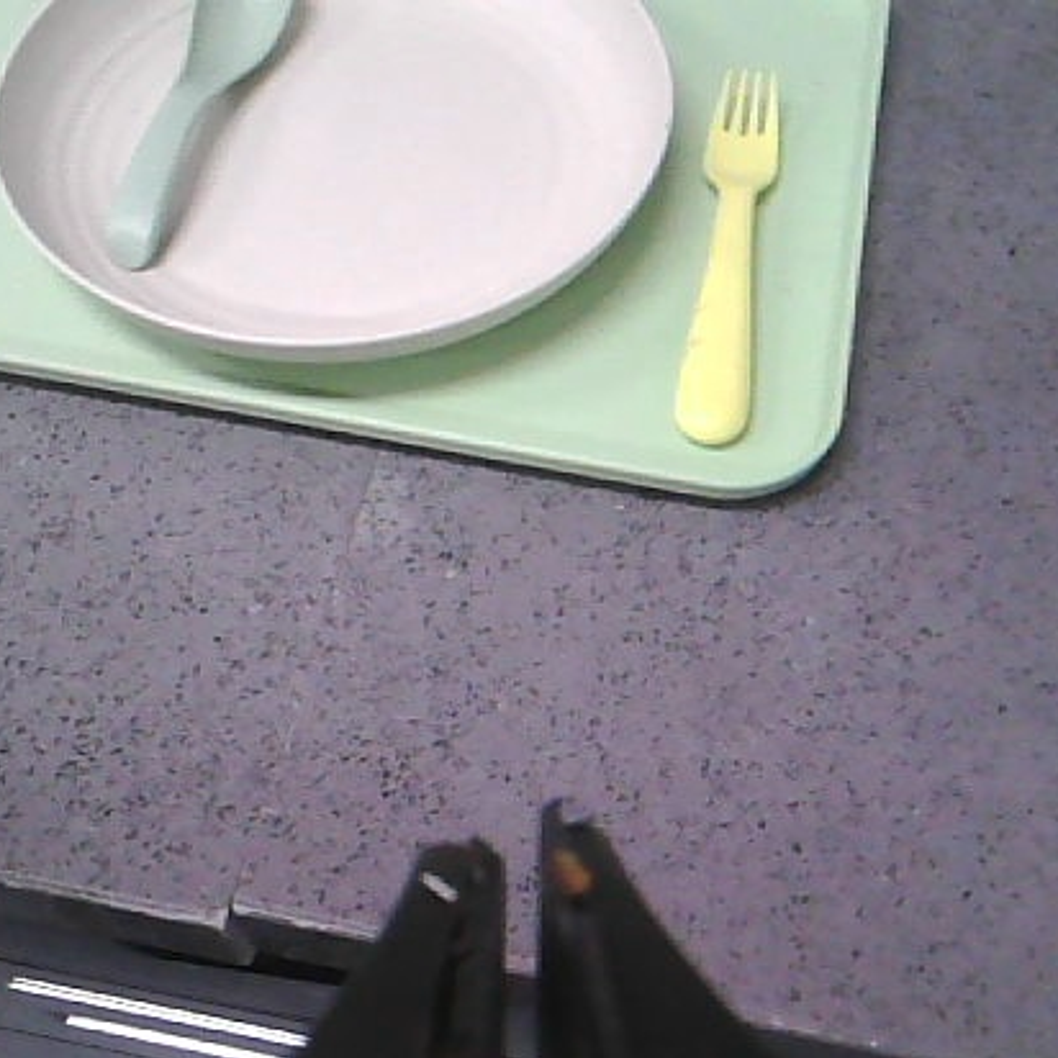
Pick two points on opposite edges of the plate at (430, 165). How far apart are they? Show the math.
Physical span ≈ 20.5 cm
Opposite edges: (1, 181), (650, 181)
Span in the image = 650 - 1 = 649 px
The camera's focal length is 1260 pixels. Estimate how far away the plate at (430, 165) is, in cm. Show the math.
Depth = focal length × physical span / span in the image = 1260 × 20.5 / 649 = 39.8 cm
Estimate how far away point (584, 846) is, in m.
0.109
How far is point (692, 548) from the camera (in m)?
0.366
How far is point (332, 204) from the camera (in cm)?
43.2
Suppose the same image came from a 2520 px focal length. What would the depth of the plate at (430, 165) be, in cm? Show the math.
Depth = focal length × physical span / span in the image = 2520 × 20.5 / 649 = 79.6 cm
